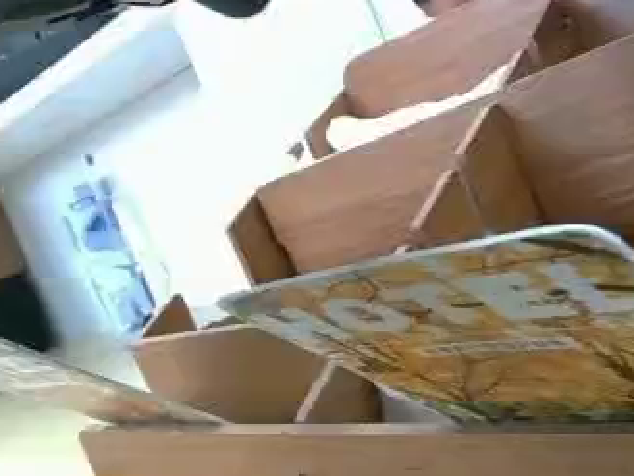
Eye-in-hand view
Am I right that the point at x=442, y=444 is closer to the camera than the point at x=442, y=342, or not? No
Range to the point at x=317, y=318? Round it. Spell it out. Ten centimetres
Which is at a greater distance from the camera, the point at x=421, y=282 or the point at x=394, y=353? The point at x=394, y=353
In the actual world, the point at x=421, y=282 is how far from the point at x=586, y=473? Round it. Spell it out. Four centimetres
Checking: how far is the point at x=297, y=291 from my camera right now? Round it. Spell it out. Nine centimetres
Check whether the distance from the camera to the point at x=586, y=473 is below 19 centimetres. Yes
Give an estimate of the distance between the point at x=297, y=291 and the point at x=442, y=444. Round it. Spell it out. Five centimetres
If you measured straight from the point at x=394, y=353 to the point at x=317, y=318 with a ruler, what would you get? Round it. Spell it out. One centimetre
